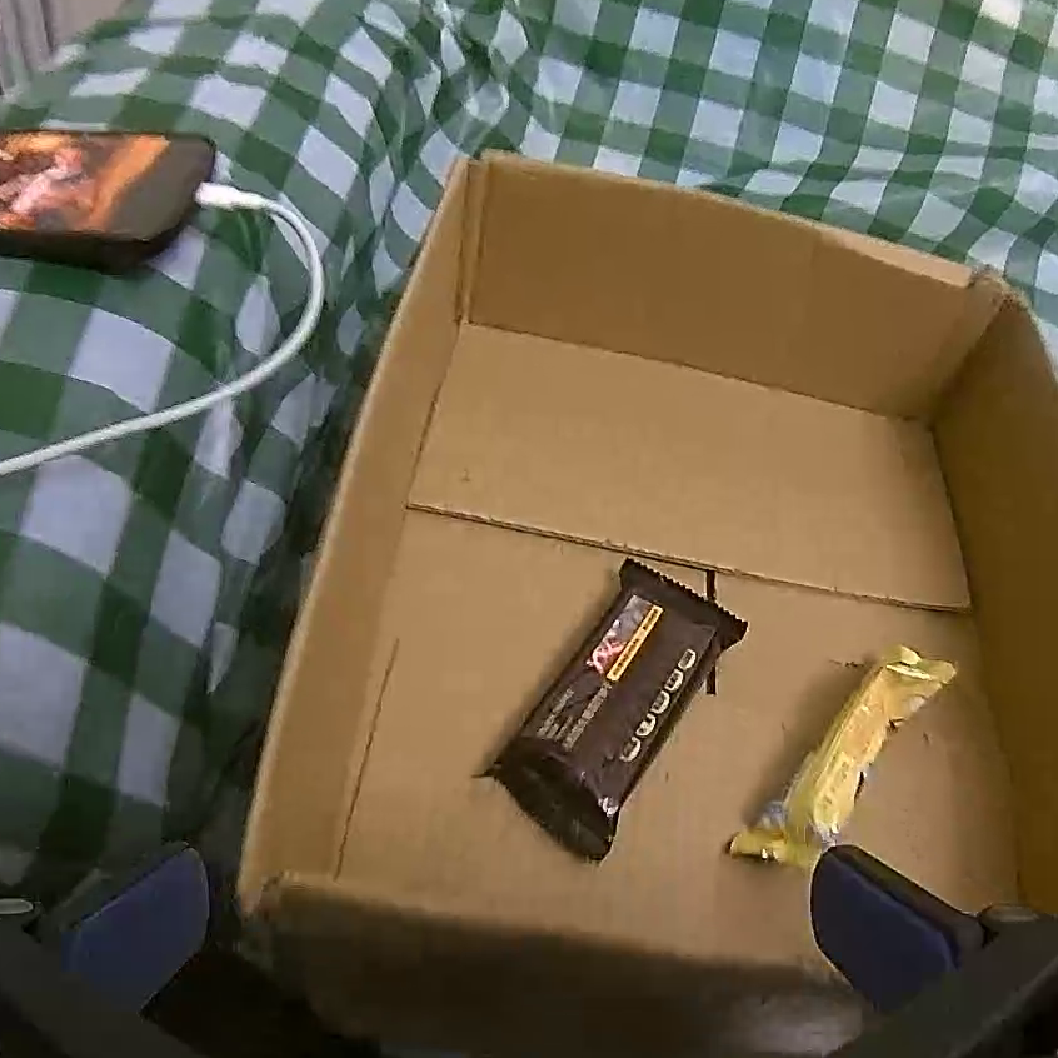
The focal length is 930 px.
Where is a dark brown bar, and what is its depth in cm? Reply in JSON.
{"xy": [618, 709], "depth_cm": 33.1}
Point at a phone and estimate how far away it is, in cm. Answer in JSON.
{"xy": [9, 198], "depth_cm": 27.0}
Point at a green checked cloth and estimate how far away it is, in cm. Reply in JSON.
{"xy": [917, 40], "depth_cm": 52.9}
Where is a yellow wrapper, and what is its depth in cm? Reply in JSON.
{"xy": [846, 754], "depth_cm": 31.8}
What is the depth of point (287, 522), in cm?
38.5
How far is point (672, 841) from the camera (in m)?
0.32
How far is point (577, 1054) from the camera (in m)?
0.29
